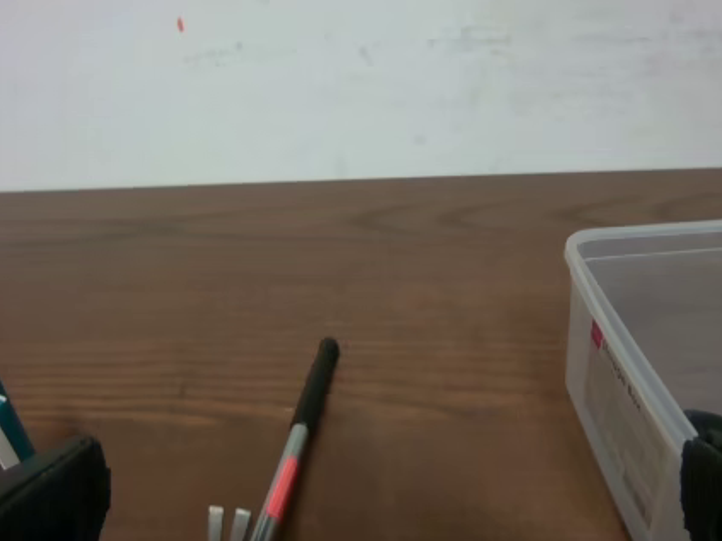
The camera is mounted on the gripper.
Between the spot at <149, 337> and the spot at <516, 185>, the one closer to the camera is the spot at <149, 337>.
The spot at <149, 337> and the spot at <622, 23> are 49.2 cm apart.
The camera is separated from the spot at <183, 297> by 45.0 cm.
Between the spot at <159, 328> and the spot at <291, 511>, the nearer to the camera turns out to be the spot at <291, 511>.
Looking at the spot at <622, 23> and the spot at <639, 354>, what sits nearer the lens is the spot at <639, 354>.
